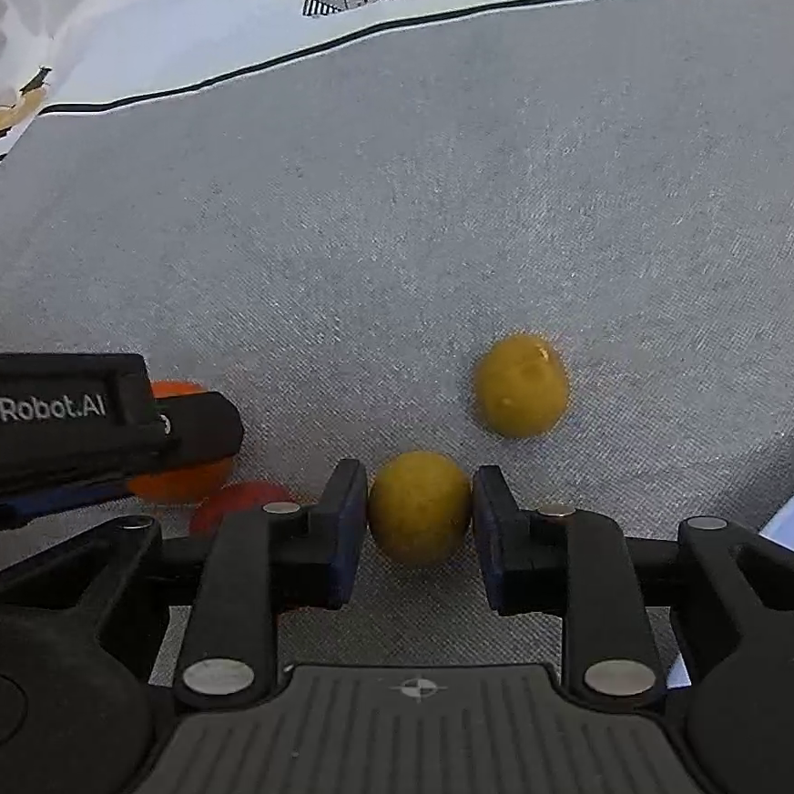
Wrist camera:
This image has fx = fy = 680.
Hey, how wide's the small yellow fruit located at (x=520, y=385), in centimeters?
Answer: 2.6
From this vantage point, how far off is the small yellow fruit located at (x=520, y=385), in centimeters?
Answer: 18.3
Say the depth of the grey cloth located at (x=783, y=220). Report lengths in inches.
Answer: 8.0
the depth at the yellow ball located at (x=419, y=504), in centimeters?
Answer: 12.9
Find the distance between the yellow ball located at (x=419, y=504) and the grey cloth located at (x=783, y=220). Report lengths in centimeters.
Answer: 15.8
